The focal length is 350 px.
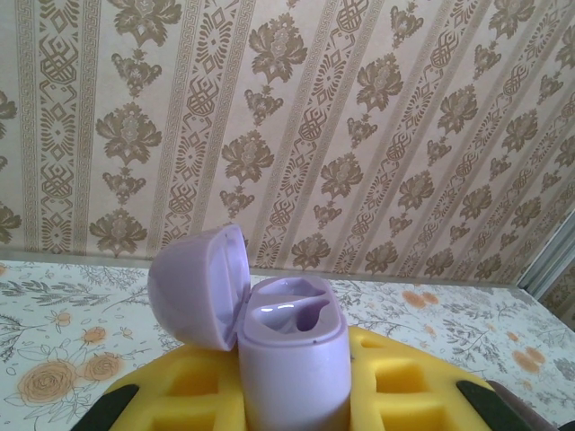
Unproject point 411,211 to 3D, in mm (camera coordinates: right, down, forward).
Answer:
(203, -8, 586)

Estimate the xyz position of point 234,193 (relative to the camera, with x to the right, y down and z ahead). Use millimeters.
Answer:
(-76, -31, 476)

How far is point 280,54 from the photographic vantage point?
1.306 ft

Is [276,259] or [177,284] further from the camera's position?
[276,259]

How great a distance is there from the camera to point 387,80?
0.451m

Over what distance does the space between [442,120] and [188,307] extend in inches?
20.77

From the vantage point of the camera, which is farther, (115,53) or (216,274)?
(115,53)

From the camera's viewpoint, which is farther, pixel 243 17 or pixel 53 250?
pixel 53 250

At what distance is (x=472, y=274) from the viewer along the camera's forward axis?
0.731 m

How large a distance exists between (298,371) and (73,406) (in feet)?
1.043

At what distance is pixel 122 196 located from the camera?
0.434m

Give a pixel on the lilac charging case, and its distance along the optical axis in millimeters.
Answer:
[292, 360], 57 millimeters

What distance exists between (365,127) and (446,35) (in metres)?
0.150

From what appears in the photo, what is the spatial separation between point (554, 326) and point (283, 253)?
53.6 centimetres

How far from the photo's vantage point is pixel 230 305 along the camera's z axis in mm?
71

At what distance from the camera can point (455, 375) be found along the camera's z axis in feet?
0.211

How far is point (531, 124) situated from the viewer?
55.8cm

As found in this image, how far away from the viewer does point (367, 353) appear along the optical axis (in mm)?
73
